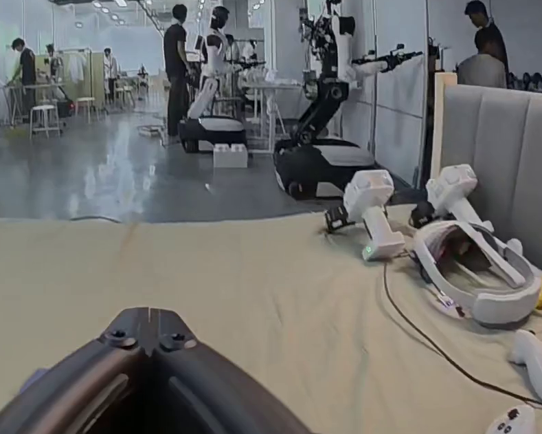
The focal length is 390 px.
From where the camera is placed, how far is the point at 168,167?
3521mm

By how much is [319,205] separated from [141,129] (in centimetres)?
352.3

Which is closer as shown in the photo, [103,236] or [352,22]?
[103,236]

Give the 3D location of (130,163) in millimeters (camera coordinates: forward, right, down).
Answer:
(3577, -1355, -506)

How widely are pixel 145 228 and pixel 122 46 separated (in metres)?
6.48

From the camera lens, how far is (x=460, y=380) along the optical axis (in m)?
0.50

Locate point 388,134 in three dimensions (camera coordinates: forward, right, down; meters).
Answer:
(3.226, 1.017, -0.649)

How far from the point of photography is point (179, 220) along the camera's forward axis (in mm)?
2321

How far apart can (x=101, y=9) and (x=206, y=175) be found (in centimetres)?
487.4

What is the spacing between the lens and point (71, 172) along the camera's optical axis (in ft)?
10.58

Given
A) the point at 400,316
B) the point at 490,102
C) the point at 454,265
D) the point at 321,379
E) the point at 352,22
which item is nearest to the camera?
the point at 321,379

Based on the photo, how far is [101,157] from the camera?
3759 mm

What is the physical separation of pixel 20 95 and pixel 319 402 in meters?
6.82

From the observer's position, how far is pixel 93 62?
5827mm

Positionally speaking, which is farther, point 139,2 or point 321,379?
point 139,2

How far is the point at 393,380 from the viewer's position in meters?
0.51

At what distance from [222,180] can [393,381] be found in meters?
2.79

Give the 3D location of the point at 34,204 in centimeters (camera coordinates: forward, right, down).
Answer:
(236.7, -162.9, -3.9)

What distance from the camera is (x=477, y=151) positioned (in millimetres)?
937

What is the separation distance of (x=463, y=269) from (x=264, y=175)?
2.63 metres

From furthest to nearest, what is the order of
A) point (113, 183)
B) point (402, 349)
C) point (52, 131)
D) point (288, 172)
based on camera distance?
point (52, 131) → point (113, 183) → point (288, 172) → point (402, 349)

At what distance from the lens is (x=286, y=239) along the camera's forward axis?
0.94 meters

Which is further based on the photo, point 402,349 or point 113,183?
point 113,183
